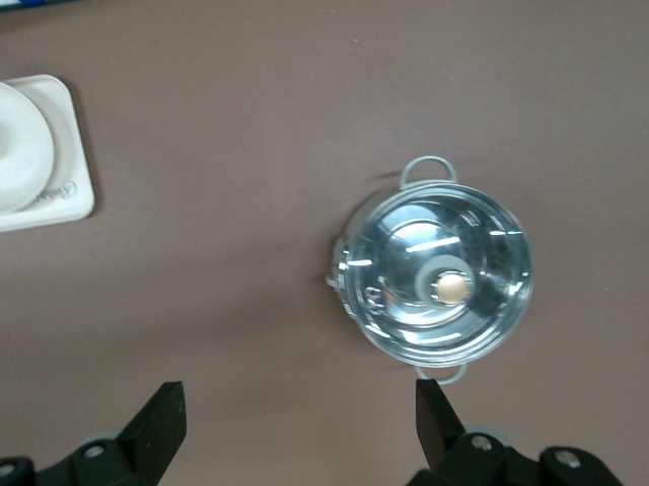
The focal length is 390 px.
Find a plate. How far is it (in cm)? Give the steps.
Pixel: (25, 136)
Endpoints: (26, 97), (26, 205)
Apparent span = 205 - 97 = 108 px
Real span ~ 16.4 cm
Depth = focal length * real span / apparent span = 390 * 16.4 / 108 = 59.2 cm
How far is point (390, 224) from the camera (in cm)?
58.8
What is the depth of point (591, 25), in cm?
58.7
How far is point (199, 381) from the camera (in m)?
0.657
